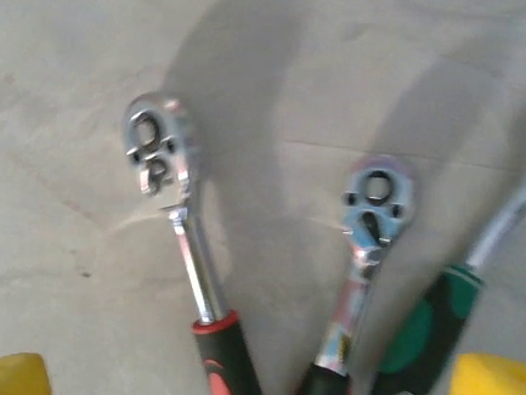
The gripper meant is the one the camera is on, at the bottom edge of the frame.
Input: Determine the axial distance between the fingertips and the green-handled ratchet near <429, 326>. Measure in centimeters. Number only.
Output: 7.2
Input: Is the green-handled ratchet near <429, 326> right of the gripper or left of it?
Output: right
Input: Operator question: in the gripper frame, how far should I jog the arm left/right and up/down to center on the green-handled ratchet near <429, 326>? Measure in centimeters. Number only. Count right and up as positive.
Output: 6.9, -4.9
